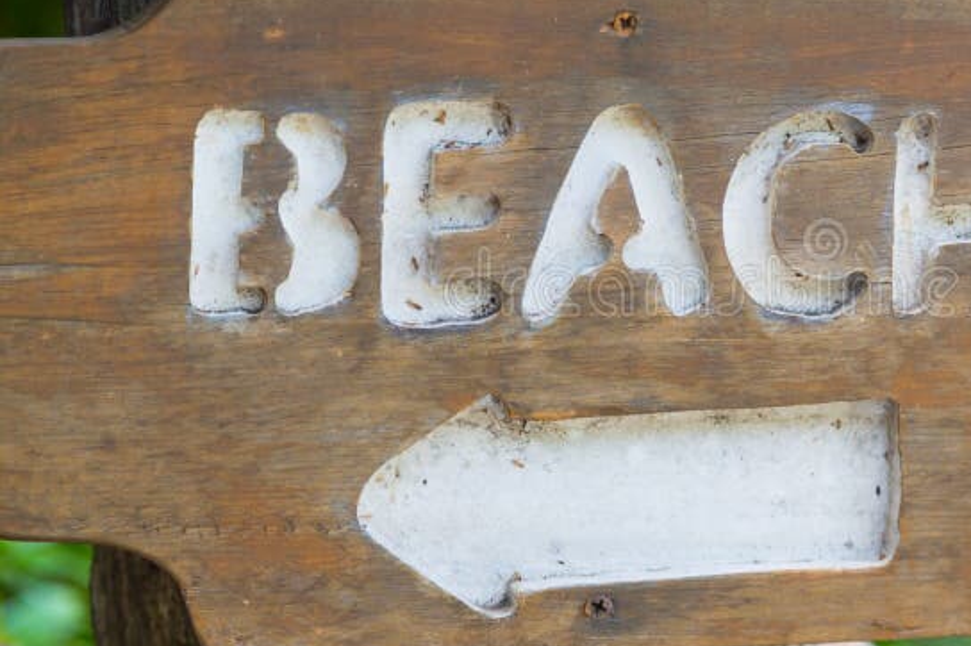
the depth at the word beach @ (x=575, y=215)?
779 millimeters

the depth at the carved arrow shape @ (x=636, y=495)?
802 millimeters

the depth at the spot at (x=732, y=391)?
793 millimeters

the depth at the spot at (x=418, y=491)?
787 millimeters

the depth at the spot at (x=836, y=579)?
814 millimeters

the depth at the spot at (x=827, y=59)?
780 millimeters

